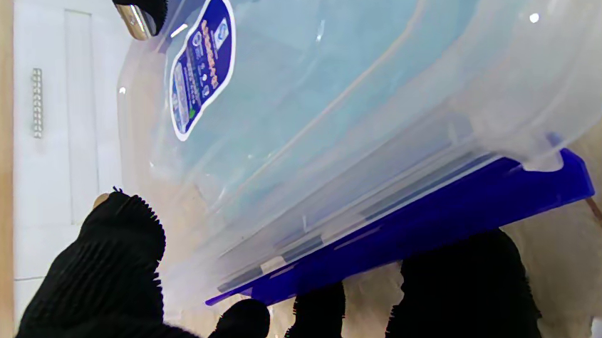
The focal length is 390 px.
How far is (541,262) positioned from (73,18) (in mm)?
512

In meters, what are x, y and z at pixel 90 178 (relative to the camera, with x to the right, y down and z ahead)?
(-0.226, 0.011, 0.413)

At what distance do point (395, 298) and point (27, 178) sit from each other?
1.261 ft

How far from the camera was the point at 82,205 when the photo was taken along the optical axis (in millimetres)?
401

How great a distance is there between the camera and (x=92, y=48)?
0.450 metres

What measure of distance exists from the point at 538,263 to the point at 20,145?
1.465 feet

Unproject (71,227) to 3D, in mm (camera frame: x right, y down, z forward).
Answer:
(-233, 60, 389)

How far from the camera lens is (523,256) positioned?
0.390ft

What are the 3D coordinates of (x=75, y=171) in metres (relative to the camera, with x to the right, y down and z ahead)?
(-0.238, 0.003, 0.407)

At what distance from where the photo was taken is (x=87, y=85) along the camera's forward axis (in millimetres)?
437

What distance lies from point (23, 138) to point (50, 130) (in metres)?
0.026

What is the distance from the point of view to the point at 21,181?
0.376 metres

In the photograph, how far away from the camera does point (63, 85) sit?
16.67 inches

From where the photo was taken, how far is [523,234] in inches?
4.70

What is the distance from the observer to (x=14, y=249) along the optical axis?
357 mm

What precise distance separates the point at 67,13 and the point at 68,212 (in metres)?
0.230

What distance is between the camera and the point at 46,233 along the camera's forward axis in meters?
0.376
